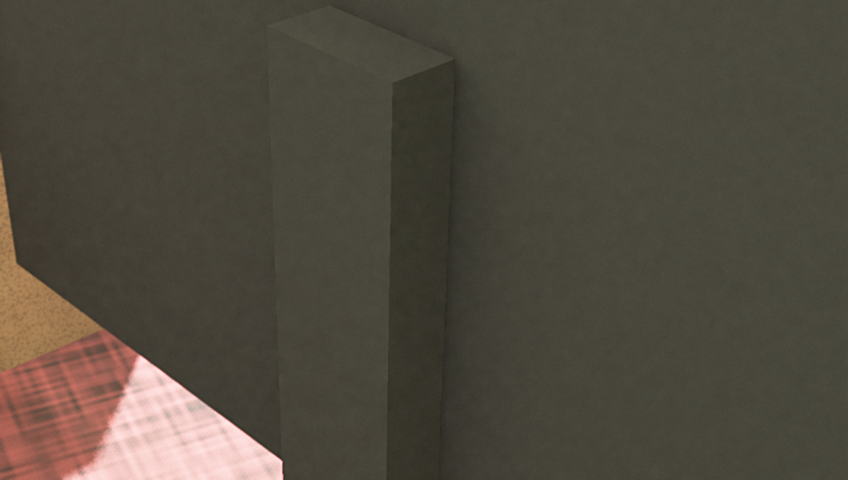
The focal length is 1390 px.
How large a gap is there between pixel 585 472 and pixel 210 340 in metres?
0.200

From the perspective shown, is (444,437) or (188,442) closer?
(444,437)

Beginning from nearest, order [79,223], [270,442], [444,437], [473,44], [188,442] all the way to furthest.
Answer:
[473,44] → [444,437] → [270,442] → [79,223] → [188,442]

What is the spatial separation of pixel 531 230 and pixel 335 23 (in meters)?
0.087

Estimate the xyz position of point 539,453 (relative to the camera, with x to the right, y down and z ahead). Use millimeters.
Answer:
(37, 68, 442)

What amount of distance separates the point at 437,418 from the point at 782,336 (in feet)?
0.488

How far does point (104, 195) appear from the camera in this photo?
23.35 inches

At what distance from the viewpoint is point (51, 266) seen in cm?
65.7

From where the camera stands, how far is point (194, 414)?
70.7 centimetres

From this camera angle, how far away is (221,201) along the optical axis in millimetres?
526

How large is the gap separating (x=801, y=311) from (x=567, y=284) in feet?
0.256

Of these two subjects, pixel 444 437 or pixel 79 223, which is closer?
pixel 444 437

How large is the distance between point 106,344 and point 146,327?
0.158 metres

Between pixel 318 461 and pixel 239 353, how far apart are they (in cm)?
8.3

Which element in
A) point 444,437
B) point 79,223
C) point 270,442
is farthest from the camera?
point 79,223

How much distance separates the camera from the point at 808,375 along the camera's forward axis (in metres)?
0.352

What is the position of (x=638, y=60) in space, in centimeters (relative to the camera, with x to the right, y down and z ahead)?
(5.5, -4.6, 35.6)

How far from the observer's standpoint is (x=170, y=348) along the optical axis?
1.964 ft

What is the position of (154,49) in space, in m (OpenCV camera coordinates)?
(-0.101, -0.071, 0.523)

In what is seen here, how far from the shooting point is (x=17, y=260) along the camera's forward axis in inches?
26.89

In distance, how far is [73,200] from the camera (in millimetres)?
616

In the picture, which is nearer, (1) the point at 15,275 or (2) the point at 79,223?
(2) the point at 79,223

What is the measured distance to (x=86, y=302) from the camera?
2.110 feet
